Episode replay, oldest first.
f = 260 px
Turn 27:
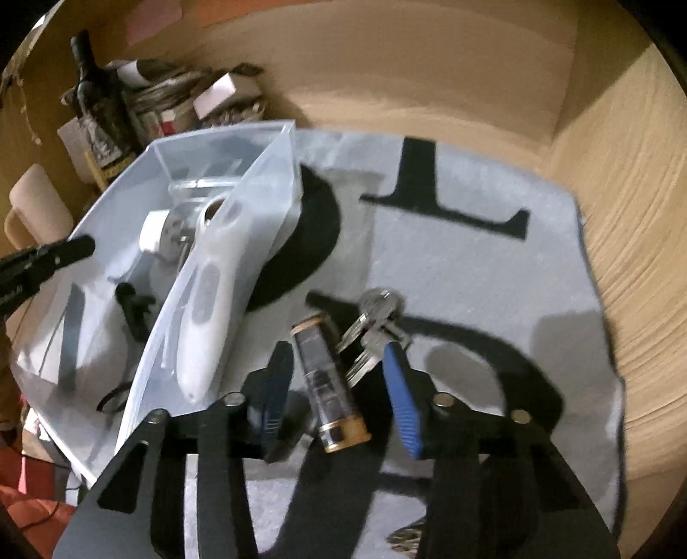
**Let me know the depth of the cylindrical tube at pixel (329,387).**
It's 13.0 centimeters away.

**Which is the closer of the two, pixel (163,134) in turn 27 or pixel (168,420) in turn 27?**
Pixel (168,420) in turn 27 sits closer.

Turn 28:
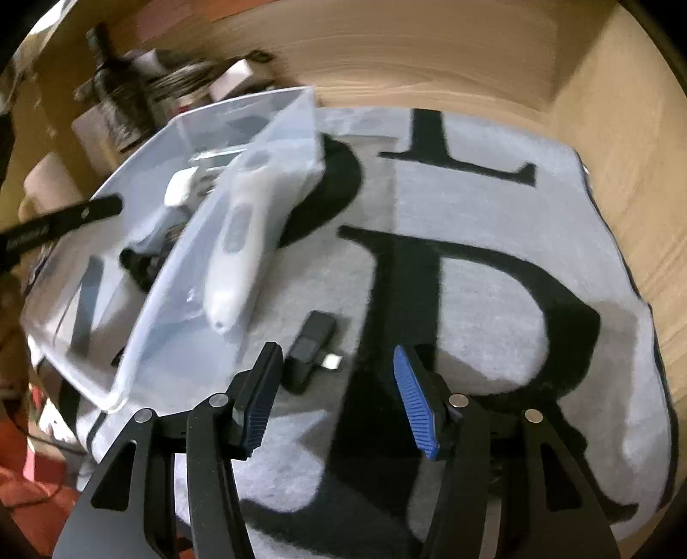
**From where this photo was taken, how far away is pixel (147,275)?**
Close to 15.8 centimeters.

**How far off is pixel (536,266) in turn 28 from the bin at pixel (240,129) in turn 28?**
~28.7 centimeters

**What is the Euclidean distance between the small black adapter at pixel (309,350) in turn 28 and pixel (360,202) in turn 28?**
approx 12.0 centimeters

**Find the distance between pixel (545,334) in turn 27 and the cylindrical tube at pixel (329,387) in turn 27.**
~15.7 centimeters

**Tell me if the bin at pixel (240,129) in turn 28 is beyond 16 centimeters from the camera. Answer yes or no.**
yes

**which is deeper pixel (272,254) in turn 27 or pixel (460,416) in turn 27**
Pixel (272,254) in turn 27, by depth.

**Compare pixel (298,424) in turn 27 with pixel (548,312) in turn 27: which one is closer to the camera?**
Should be pixel (298,424) in turn 27.

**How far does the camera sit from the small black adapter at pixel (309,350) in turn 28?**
It's roughly 12.7 centimeters from the lens.

